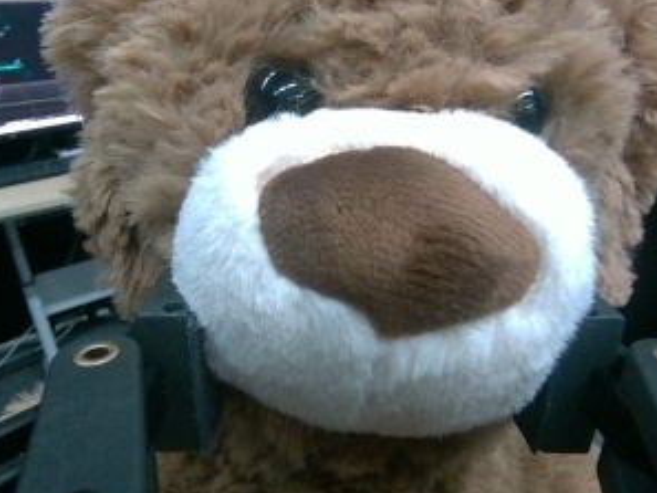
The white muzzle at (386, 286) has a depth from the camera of 6.4 cm.
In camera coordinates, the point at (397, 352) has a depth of 6.5 cm.
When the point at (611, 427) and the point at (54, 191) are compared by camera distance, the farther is the point at (54, 191).
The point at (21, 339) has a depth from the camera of 176.3 cm.
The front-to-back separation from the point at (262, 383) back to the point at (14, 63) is 117.5 cm.
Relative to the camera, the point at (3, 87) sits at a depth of 124.8 cm.
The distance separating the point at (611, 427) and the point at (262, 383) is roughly 5.3 cm.
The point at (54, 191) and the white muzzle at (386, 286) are 127.4 cm apart.
